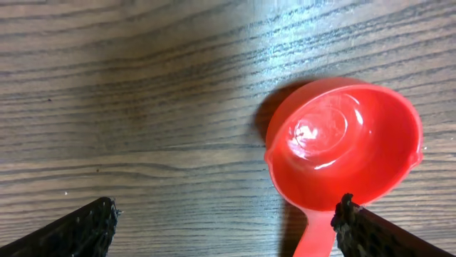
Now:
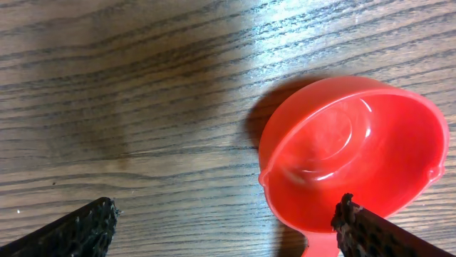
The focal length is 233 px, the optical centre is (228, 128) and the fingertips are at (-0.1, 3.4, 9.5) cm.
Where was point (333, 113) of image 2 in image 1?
[328, 109]
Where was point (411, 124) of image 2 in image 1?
[393, 118]
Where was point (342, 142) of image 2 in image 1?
[339, 136]
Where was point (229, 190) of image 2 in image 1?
[243, 183]
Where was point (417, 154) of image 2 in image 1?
[400, 144]
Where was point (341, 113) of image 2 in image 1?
[336, 110]
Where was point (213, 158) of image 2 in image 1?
[230, 154]
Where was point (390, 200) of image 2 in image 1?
[379, 185]
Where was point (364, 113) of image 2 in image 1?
[355, 110]
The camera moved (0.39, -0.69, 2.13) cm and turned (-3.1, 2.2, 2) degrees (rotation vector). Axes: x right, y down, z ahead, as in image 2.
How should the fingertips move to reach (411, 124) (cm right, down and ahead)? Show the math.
Match in image 1: (393, 118)
Lens distortion: small
Without the rotation = (393, 118) rotated by (3.1, -2.2, -2) degrees = (380, 100)
Disparity in x = 380 - 411 = -31 px
Pixels from centre = 380 - 228 = 152 px
Depth = (focal length * move right - pixels from centre * move ahead) / disparity = (233 * 0.39 - 152 * 2.13) / (-31) = (90.87 - 323.76) / (-31) = -232.89 / (-31) = 7.5 cm
Right of the camera = (x - centre x) * depth / focal length = (411 - 228) * 7.5 / 233 = 5.9 cm
Down from the camera = (y - centre y) * depth / focal length = (124 - 128) * 7.5 / 233 = -0.1 cm
From the fingertips = (right, down, depth) - fingertips = (5.9, -0.1, 7.5) - (-0.1, 3.4, 9.5) = (6.0, -3.5, -2.0) cm
Between the fingers? no
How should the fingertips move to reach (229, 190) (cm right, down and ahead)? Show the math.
Match in image 1: (243, 183)
Lens distortion: small
Without the rotation = (243, 183) rotated by (3.1, -2.2, -2) degrees = (236, 169)
Disparity in y = 169 - 190 = -21 px
Pixels from centre = 169 - 128 = 41 px
Depth = (focal length * move down - pixels from centre * move ahead) / disparity = (233 * (-0.69) - 41 * 2.13) / (-21) = (-160.77 - 87.33) / (-21) = -248.1 / (-21) = 11.8 cm
Right of the camera = (x - centre x) * depth / focal length = (229 - 228) * 11.8 / 233 = 0.1 cm
Down from the camera = (y - centre y) * depth / focal length = (190 - 128) * 11.8 / 233 = 3.1 cm
From the fingertips = (right, down, depth) - fingertips = (0.1, 3.1, 11.8) - (-0.1, 3.4, 9.5) = (0.2, -0.3, 2.3) cm
Between the fingers? no
